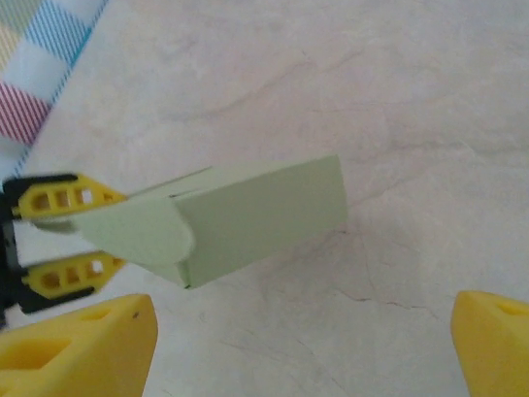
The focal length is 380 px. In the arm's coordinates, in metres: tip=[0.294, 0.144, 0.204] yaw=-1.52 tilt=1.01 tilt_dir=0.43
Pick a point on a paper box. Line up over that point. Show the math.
Paper box: pixel (247, 216)
Going straight down, the gripper lands at: (453, 335)
Gap right in the image ≈ -0.059 m
Gap up in the image ≈ 0.049 m
Image right, in the arm's axes = (cos(yaw), sin(yaw)) = (cos(-1.52), sin(-1.52)) = (0.051, -0.999)
Image up, in the arm's axes = (-sin(yaw), cos(yaw)) = (0.999, 0.051)
Move = gap right × image right + gap up × image up = -0.059 × (0.051, -0.999) + 0.049 × (0.999, 0.051) = (0.046, 0.061) m
Goal = tip + move = (0.294, 0.144) + (0.046, 0.061) = (0.340, 0.205) m
Distance to move = √(0.046² + 0.061²) = 0.076 m
Already lined up (within 0.02 m)? 0.076 ≥ 0.02, so no
